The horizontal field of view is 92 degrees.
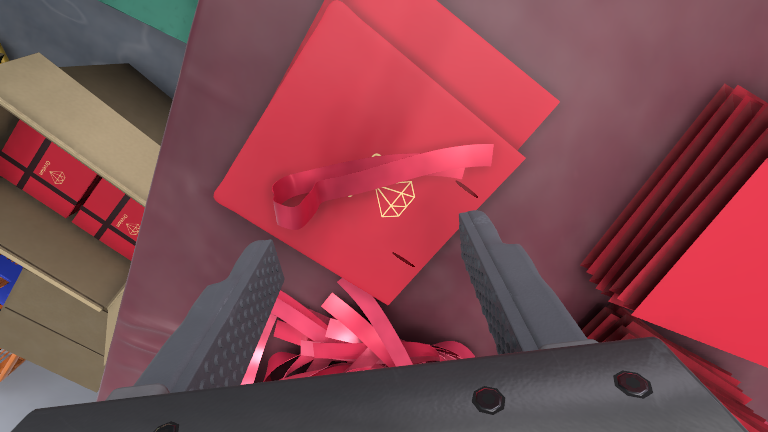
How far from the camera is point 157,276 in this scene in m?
0.295

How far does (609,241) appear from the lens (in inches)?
11.19

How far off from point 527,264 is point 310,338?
9.51 inches

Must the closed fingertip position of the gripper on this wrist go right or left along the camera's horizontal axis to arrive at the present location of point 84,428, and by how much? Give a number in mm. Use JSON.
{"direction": "left", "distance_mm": 43}

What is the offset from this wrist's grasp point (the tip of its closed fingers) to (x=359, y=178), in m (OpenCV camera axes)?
(-0.010, -0.038, 0.096)

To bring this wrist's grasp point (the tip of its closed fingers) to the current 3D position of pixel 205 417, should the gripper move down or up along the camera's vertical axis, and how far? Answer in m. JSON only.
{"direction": "down", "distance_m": 0.020}

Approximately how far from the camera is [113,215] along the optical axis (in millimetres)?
772

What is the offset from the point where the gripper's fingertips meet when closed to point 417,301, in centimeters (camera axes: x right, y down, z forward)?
(3.4, 5.8, 15.6)

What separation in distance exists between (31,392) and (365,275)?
55.08 inches

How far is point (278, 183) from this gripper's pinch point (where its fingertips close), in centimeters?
11.3

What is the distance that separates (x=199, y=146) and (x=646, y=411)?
26.9 cm

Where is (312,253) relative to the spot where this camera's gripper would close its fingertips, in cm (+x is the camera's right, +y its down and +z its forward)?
(-4.6, 1.5, 12.1)

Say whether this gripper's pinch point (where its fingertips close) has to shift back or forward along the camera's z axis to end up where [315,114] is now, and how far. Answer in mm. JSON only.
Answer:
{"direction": "forward", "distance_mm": 80}

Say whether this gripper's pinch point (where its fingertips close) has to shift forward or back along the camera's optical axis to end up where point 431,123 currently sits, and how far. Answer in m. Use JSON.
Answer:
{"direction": "forward", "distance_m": 0.083}

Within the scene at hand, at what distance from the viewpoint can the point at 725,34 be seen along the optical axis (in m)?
0.228

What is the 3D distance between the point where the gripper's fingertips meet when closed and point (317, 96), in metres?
0.119

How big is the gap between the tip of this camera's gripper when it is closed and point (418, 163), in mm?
107

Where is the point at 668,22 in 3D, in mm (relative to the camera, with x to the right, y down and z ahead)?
(172, -117, 225)

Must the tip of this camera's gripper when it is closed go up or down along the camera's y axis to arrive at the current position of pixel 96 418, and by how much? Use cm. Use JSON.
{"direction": "down", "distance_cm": 2.2}

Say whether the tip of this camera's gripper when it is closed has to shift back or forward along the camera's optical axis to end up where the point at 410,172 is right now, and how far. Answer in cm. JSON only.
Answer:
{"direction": "forward", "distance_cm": 9.5}
